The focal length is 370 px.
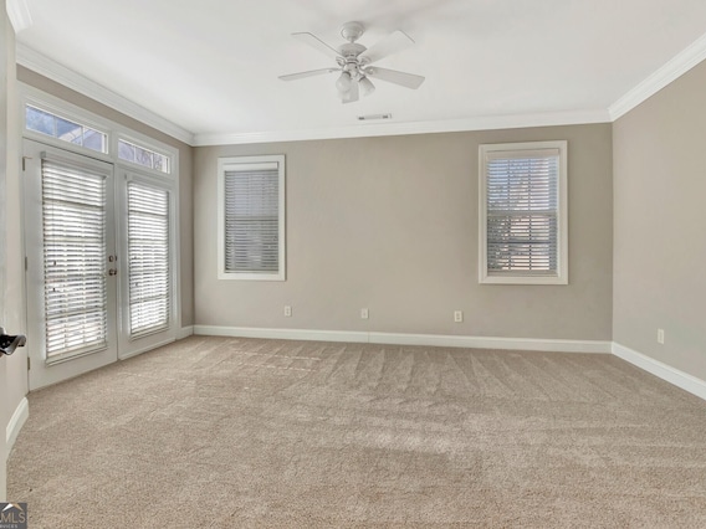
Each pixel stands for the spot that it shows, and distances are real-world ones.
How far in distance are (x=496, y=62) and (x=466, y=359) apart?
2.81 metres

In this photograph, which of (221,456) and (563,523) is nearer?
(563,523)

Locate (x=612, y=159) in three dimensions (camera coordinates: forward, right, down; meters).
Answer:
(4.13, 2.85, -1.16)

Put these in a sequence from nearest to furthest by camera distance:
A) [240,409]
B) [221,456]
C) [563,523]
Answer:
[563,523] → [221,456] → [240,409]

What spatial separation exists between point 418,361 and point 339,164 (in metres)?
2.57

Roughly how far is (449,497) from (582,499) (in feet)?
1.96

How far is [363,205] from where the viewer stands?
4644 mm

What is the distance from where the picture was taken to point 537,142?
426 centimetres

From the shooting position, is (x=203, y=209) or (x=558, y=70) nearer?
(x=558, y=70)

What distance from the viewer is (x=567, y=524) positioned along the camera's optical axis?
154 cm

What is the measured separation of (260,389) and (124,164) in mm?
2717

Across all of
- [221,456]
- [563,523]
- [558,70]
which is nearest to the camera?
[563,523]

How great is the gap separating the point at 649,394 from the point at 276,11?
395cm

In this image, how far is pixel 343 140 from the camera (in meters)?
4.67

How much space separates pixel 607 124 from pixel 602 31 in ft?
5.98

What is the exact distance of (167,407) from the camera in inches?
105

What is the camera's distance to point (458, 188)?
4434 millimetres

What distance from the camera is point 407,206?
4546mm

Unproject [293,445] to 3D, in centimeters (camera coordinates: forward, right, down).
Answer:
(216, -35, 106)

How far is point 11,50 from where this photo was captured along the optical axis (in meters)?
2.36

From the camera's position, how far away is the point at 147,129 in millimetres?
4130

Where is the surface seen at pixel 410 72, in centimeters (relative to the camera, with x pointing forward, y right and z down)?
(323, 50, -167)

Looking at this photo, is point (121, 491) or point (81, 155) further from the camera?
point (81, 155)
